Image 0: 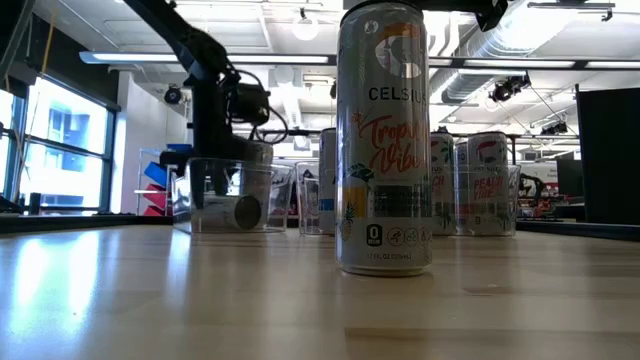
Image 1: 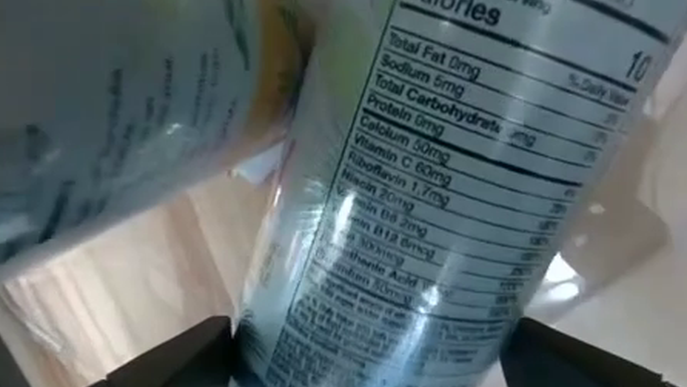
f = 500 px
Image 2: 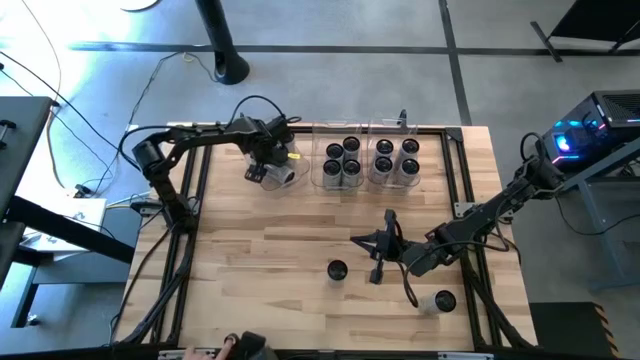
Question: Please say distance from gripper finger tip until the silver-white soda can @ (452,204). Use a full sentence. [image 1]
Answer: The separation between the fingertips and the silver-white soda can @ (452,204) measures 45mm.

